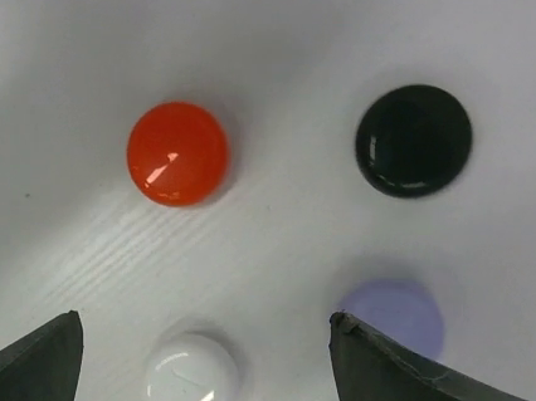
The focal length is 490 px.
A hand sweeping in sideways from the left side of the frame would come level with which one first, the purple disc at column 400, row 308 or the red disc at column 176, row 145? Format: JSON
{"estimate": "the red disc"}
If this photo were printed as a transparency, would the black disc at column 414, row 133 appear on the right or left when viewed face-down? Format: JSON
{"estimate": "left"}
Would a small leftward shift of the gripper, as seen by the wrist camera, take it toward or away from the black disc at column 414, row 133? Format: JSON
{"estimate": "away from"}
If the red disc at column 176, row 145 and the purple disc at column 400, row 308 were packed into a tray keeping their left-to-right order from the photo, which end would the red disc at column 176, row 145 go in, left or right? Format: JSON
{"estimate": "left"}
